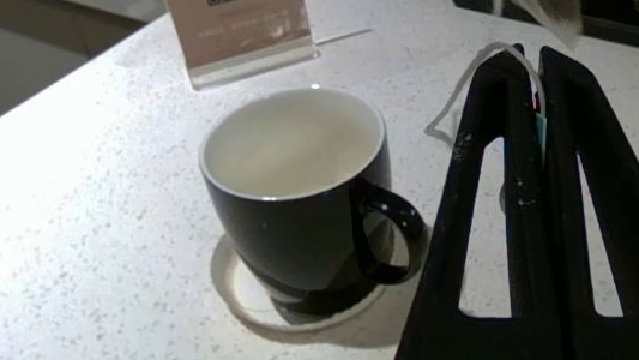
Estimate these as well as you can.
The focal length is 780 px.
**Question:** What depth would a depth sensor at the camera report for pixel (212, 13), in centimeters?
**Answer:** about 59.9 centimetres

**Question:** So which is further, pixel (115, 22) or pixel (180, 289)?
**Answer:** pixel (115, 22)

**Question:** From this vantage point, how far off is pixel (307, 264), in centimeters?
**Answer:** about 39.5 centimetres

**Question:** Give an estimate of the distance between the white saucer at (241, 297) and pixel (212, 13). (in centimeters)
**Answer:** about 24.4 centimetres

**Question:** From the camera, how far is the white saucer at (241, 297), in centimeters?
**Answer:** about 44.8 centimetres

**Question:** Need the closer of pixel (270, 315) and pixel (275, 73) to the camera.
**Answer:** pixel (270, 315)

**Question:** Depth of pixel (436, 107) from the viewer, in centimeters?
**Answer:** about 54.8 centimetres

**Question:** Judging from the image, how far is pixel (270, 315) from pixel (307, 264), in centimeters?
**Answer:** about 5.4 centimetres

